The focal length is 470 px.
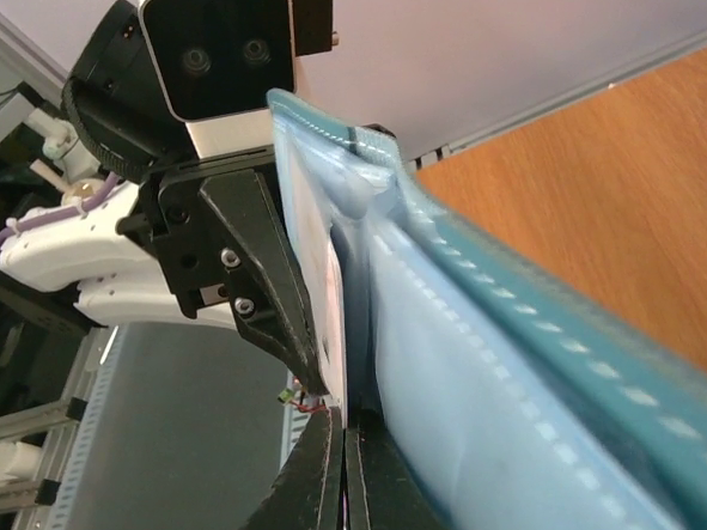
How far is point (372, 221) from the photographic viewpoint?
0.09 m

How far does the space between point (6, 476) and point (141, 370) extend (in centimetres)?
26.5

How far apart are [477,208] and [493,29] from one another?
0.21m

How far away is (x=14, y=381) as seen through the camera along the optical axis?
2.62 m

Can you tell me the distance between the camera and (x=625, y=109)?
19.14 inches

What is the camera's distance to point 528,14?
52.4 cm

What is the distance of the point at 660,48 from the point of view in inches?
21.73

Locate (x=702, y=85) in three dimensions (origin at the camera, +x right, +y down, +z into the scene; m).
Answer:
(0.334, -0.171, 0.454)

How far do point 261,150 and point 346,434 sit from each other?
120 mm

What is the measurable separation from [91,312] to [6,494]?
41.3 cm

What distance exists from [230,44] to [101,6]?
0.49 metres

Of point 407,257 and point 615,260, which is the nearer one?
point 407,257

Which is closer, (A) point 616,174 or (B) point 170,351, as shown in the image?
(A) point 616,174

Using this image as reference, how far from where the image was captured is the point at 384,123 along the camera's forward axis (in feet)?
2.10

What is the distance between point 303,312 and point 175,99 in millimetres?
85

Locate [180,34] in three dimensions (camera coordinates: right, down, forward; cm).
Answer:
(-5.0, -6.7, 13.5)

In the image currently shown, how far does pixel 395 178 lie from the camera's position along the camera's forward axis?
0.09 m

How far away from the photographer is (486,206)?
511 millimetres

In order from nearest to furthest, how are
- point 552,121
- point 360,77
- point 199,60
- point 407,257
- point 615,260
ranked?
point 407,257 < point 199,60 < point 615,260 < point 552,121 < point 360,77

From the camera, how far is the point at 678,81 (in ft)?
1.54

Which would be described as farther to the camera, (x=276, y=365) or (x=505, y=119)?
(x=505, y=119)

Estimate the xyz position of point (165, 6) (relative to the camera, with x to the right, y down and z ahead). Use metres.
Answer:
(-0.052, -0.072, 0.128)

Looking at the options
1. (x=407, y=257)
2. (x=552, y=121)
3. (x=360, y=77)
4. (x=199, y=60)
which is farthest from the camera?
(x=360, y=77)
